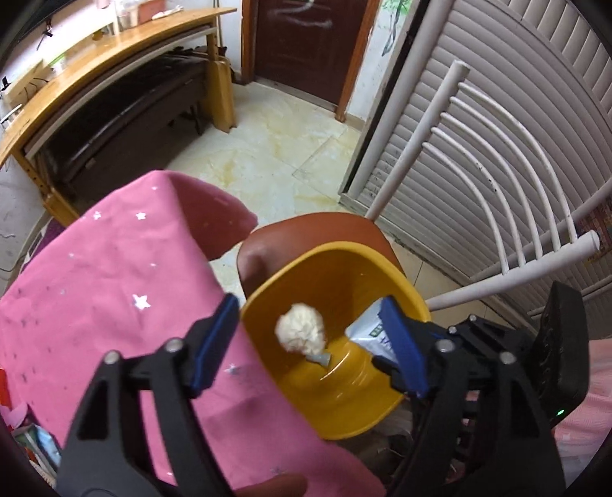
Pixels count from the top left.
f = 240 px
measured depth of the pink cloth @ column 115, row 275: 5.1 in
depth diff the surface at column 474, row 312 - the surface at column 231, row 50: -12.6 in
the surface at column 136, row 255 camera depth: 5.5 in
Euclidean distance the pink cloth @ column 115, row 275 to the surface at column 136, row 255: 1.0 in
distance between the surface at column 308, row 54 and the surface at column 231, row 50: 24.8 in
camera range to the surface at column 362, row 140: 29.0 in
